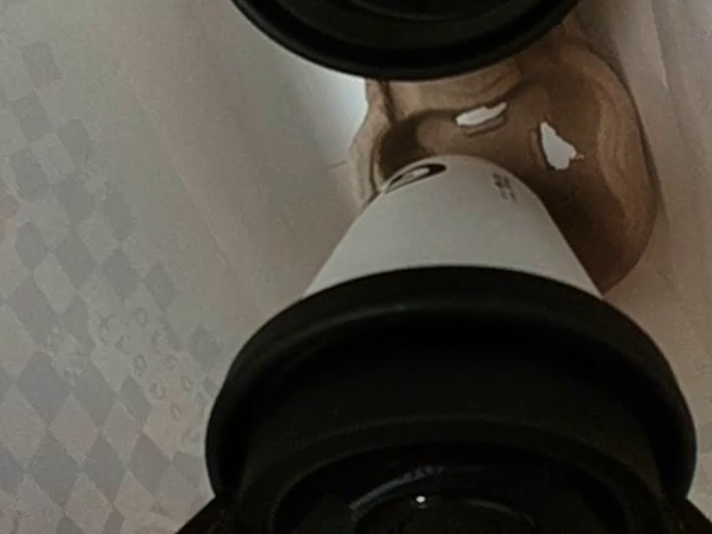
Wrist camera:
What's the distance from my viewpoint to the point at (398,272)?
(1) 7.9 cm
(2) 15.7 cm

1

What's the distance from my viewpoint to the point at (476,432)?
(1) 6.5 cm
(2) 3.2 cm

1

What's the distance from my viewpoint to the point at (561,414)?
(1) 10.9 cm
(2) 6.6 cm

2

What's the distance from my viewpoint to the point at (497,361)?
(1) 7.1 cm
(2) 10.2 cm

1

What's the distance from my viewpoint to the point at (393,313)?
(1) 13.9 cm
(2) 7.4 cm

2

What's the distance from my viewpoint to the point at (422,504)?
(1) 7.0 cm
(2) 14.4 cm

1

